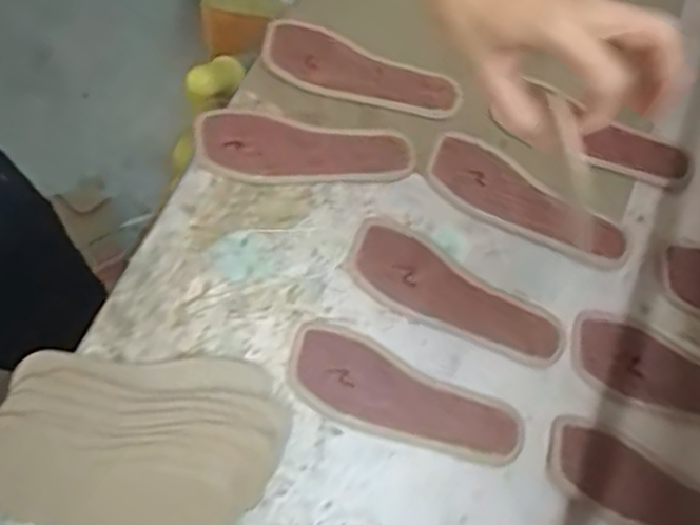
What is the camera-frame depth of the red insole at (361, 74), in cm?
69.6
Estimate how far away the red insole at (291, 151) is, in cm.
65.6
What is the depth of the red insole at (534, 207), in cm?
65.4
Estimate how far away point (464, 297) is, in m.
0.622
